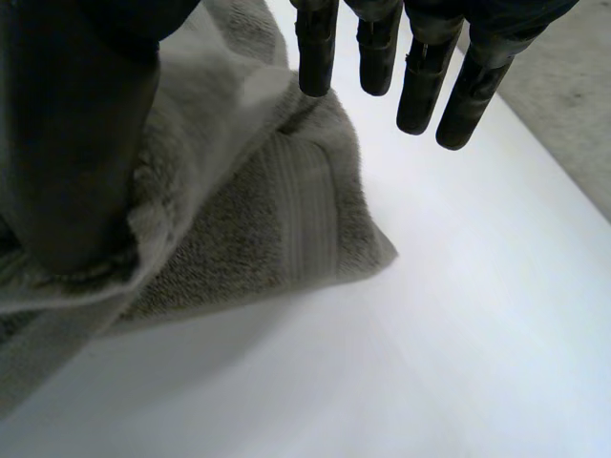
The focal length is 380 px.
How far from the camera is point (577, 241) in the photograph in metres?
0.470

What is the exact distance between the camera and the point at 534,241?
1.333 feet

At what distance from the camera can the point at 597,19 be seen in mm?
517

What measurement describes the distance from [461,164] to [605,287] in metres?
0.231

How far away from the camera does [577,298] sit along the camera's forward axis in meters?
0.386

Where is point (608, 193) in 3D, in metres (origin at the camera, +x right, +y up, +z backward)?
(0.466, 0.050, -0.566)

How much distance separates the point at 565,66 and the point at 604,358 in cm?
43.1

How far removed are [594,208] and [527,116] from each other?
0.576 feet

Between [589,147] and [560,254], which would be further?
[589,147]

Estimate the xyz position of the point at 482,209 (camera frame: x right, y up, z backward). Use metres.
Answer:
(0.185, 0.017, -0.383)

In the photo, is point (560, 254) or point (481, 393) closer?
point (481, 393)

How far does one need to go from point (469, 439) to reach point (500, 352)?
79 millimetres

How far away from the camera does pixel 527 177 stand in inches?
19.47

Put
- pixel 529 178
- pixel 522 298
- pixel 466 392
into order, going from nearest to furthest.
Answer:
pixel 466 392 → pixel 522 298 → pixel 529 178

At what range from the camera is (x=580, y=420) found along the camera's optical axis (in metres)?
0.278

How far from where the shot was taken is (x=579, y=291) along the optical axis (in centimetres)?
39.9

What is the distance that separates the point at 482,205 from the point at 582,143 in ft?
1.049

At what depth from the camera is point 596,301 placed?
1.333ft

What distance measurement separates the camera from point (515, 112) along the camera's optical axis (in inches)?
24.24

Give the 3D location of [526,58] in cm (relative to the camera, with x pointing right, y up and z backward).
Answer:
(35.2, 26.3, -58.4)

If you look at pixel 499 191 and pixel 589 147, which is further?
pixel 589 147

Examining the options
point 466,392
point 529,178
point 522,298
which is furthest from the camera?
point 529,178

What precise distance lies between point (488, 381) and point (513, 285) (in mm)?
115
